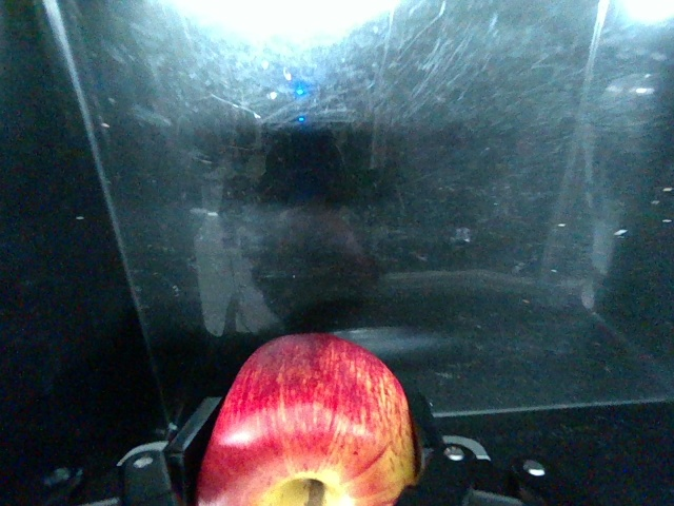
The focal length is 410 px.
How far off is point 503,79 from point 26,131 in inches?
6.55

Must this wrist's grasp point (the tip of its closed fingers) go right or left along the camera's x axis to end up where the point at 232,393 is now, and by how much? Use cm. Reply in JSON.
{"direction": "left", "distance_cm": 2.5}

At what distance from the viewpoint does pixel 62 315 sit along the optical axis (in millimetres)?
142

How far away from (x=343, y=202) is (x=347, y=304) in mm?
50

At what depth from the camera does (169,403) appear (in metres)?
0.212

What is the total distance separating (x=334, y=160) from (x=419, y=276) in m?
0.067

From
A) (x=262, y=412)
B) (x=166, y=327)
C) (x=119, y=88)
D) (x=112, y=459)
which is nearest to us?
(x=262, y=412)

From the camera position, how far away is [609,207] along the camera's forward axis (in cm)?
18.3

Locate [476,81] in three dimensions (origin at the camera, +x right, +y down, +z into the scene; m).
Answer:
(0.052, -0.067, 0.155)

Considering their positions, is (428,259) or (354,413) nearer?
(354,413)

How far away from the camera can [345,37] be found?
0.145 meters

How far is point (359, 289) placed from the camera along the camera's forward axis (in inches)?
7.52

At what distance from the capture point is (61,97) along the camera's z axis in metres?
0.141

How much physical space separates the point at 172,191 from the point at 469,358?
0.165 meters

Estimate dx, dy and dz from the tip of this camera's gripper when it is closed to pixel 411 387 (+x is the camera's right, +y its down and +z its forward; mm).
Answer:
(49, 8, 55)

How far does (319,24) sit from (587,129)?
11.5 centimetres

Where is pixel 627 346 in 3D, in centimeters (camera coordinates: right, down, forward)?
(15.5, 4.8, 21.9)

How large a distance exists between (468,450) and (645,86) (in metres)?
0.156

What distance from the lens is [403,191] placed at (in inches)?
6.74

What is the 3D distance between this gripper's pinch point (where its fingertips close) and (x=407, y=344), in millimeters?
64

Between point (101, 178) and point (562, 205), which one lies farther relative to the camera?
point (562, 205)

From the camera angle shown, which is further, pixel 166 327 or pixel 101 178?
pixel 166 327

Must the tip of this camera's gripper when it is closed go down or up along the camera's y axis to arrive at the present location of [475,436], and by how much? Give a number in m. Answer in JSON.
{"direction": "down", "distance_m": 0.038}

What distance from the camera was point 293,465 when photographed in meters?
0.114

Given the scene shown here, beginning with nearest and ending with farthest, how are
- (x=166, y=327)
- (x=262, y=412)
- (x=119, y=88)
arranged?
(x=262, y=412), (x=119, y=88), (x=166, y=327)

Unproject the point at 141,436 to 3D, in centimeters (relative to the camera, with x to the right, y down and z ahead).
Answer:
(-9.5, 8.5, 19.3)

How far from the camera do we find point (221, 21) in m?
0.140
